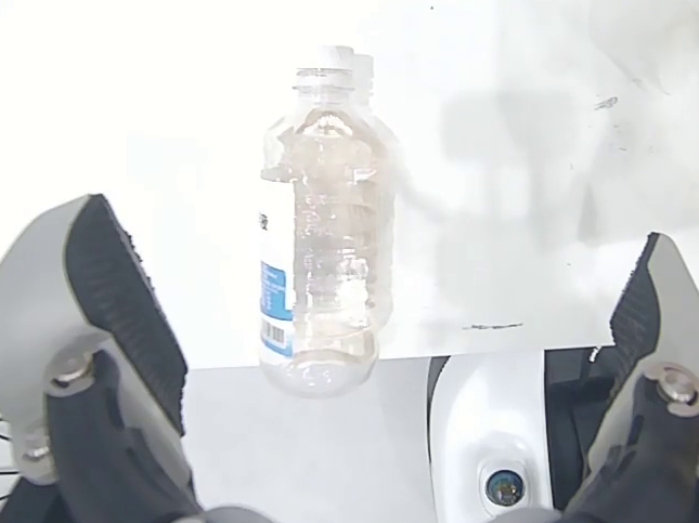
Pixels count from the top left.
Roughly how long would you say the bottle @ x=324, y=182 is in mm?
About 190 millimeters.
